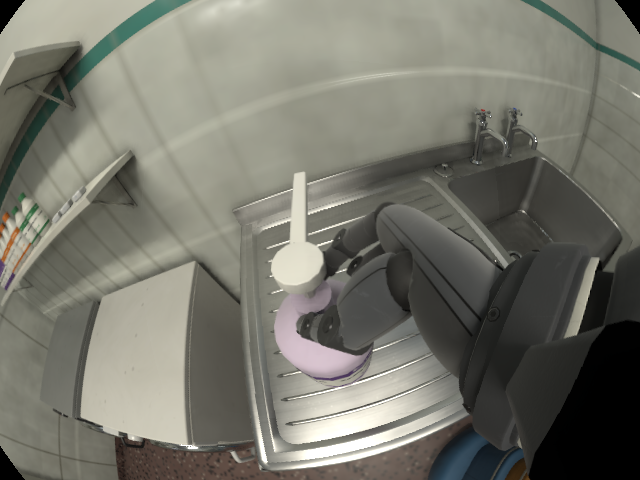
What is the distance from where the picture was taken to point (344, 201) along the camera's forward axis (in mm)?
618

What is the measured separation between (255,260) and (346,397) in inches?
14.64

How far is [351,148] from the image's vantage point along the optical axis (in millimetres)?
568

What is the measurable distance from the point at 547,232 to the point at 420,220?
1083mm

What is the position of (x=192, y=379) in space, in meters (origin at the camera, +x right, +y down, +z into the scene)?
(-0.317, 0.346, 0.434)

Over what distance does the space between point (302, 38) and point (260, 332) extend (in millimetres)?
612

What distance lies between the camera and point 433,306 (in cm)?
6.1

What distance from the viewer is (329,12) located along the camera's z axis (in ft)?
1.02

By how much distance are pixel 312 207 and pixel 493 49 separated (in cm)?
77.6

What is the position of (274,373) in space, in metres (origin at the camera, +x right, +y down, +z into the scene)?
(-0.081, 0.237, 0.355)

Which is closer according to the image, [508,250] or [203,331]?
[203,331]

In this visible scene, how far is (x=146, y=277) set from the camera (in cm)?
70.8

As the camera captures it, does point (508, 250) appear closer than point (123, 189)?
No

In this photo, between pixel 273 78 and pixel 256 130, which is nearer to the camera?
pixel 273 78

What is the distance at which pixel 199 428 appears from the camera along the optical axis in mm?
358

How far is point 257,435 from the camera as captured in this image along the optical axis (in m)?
0.27

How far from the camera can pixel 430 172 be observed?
2.036 feet

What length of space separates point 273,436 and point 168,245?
0.64 m

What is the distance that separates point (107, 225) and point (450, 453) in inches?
62.31

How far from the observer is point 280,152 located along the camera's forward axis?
1.752ft

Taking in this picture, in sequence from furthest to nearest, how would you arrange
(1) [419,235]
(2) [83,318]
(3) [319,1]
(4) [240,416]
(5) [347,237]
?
(2) [83,318] → (4) [240,416] → (3) [319,1] → (5) [347,237] → (1) [419,235]

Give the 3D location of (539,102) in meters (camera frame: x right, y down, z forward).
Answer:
(0.909, -0.570, 0.507)

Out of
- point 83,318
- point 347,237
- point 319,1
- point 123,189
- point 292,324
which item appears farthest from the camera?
point 83,318
